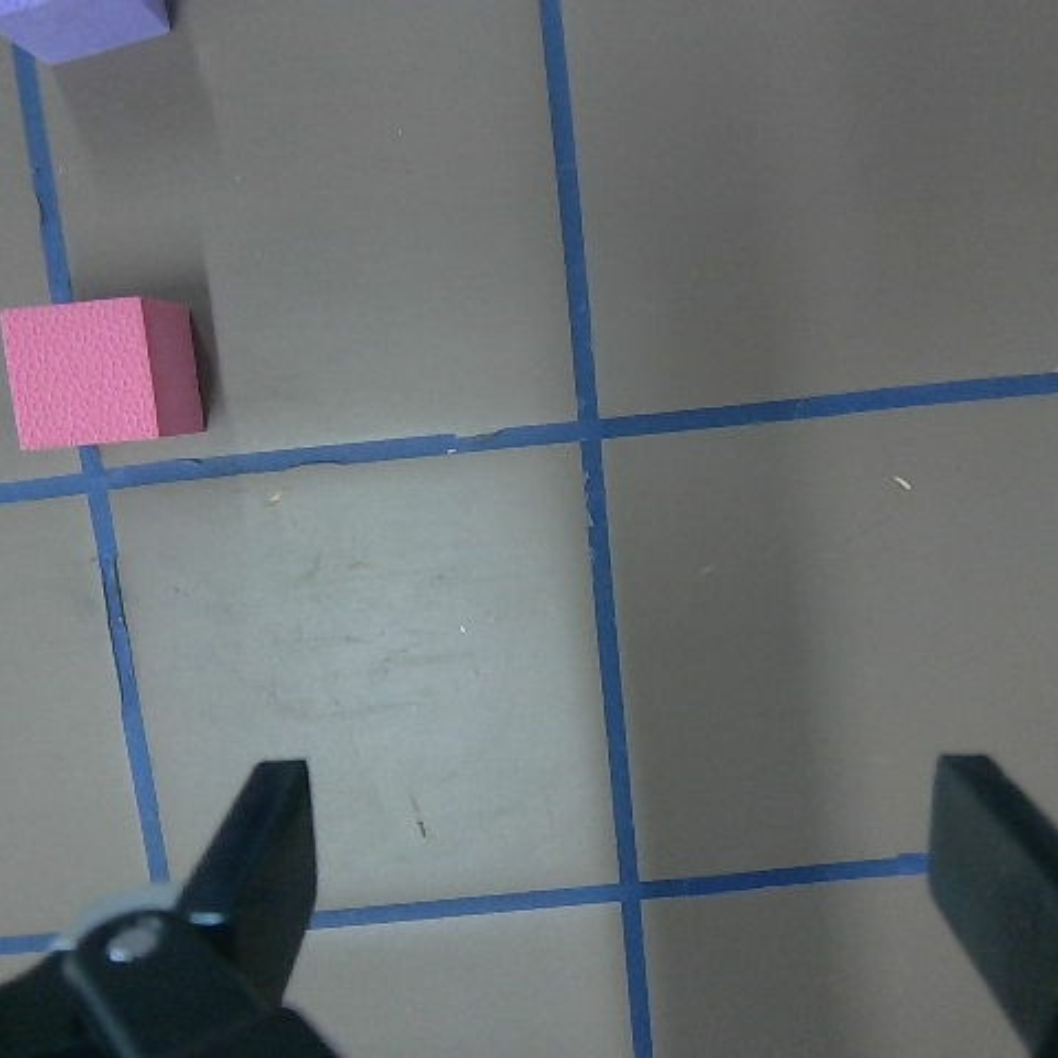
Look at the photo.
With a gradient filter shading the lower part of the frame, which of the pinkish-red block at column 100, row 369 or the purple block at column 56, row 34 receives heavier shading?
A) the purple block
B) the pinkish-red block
B) the pinkish-red block
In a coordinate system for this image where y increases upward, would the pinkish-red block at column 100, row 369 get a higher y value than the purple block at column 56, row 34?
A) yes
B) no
B) no
